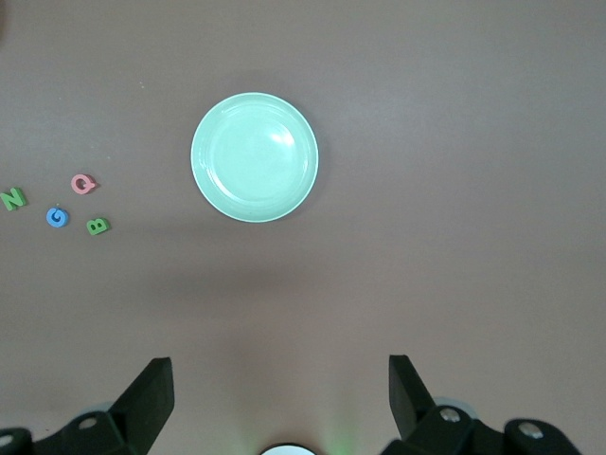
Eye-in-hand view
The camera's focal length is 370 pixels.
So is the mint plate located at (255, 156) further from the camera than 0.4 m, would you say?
Yes.
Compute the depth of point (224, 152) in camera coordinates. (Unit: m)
0.588 m.
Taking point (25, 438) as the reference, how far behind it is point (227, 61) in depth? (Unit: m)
0.470 m.
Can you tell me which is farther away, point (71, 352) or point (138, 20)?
Point (71, 352).
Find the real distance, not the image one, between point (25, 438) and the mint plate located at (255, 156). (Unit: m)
0.521 m.
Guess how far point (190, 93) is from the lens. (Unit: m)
0.577 m.
